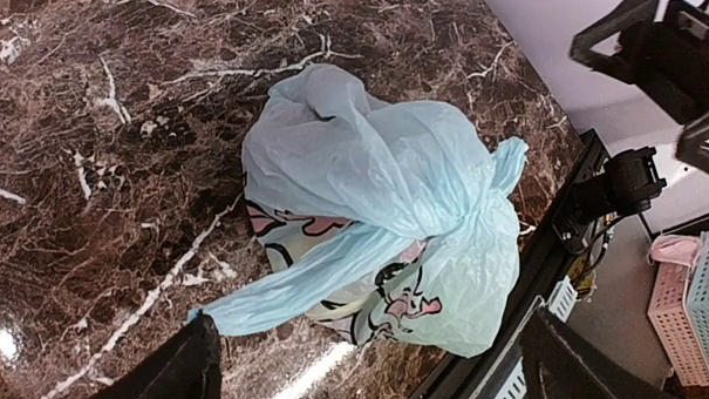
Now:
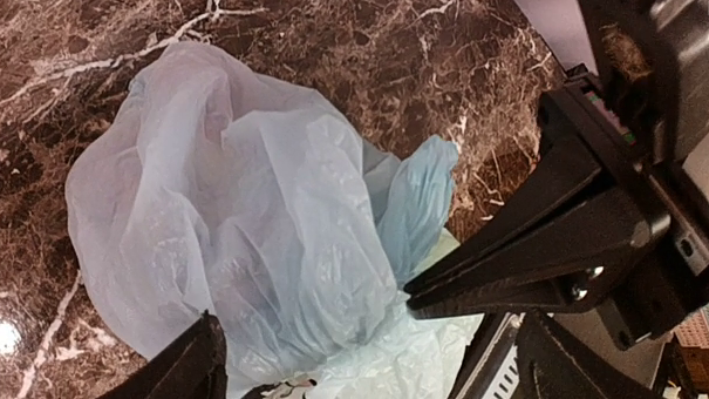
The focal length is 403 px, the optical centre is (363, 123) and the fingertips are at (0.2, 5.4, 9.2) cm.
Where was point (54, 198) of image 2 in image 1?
[204, 159]
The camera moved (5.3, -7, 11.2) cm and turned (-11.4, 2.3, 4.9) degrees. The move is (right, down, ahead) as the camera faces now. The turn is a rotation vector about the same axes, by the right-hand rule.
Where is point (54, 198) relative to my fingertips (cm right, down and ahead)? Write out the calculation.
In image 1: (204, 159)
Lens distortion: too large to triangulate
Estimated depth ≈ 20.4 cm
Right of the camera ≈ -20.0 cm
Down from the camera ≈ 4.9 cm
Offset = (right, down, depth) − fingertips = (-20.0, 4.9, 20.4) − (0.2, 5.4, 9.2) = (-20.2, -0.5, 11.2) cm
Would closing now pinch that exact spot? no
